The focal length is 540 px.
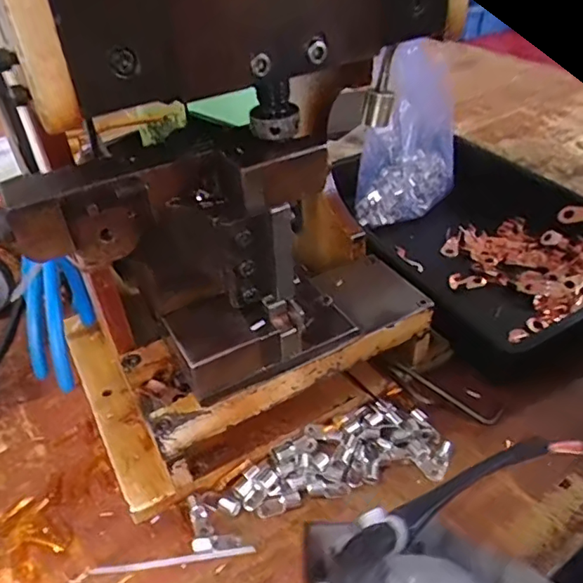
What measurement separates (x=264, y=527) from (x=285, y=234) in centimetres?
21.6

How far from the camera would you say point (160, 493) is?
392mm

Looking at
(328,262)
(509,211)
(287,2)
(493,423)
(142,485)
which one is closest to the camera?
(287,2)

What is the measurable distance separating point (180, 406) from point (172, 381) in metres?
0.040

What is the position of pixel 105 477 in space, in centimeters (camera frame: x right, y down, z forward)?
(-14.7, 14.6, 42.1)

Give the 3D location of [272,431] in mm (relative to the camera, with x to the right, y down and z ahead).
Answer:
(-16, 113, 431)

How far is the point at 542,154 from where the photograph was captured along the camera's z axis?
2.956 ft

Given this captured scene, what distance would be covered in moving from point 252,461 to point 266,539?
5.8 cm

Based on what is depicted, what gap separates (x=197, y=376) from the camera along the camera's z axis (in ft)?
1.147

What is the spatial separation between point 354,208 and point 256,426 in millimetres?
373

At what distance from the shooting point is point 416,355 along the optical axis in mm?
470

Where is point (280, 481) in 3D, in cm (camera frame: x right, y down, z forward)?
(-0.8, 14.6, 41.1)

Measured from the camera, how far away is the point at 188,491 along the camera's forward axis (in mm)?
397

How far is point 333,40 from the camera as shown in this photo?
28.1 centimetres

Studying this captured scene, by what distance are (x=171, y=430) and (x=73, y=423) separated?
15.6cm

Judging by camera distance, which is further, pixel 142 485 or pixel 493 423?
pixel 493 423

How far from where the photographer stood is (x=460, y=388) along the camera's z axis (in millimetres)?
465

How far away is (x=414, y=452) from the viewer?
419 millimetres

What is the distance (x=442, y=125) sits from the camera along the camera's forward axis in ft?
2.256

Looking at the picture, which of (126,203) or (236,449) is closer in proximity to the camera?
(126,203)

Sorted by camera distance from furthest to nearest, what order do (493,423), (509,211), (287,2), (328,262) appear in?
(509,211)
(328,262)
(493,423)
(287,2)

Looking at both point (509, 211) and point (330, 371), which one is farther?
point (509, 211)

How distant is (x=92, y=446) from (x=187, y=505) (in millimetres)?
108
